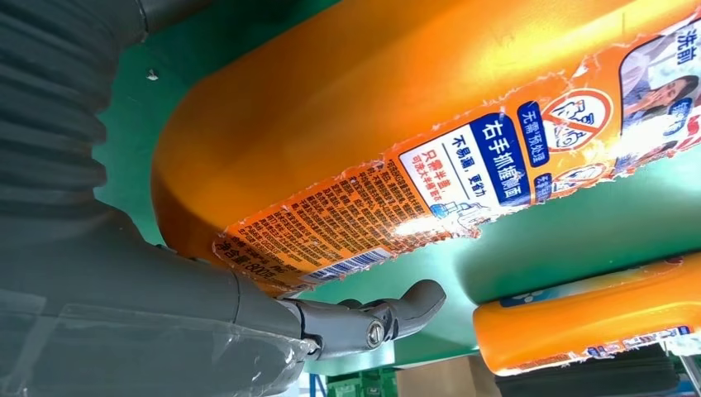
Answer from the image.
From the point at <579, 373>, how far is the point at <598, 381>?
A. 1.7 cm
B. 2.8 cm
B

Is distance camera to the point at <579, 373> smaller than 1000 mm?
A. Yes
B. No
A

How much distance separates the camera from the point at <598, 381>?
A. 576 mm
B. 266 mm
A

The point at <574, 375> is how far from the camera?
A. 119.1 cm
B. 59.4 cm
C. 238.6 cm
B

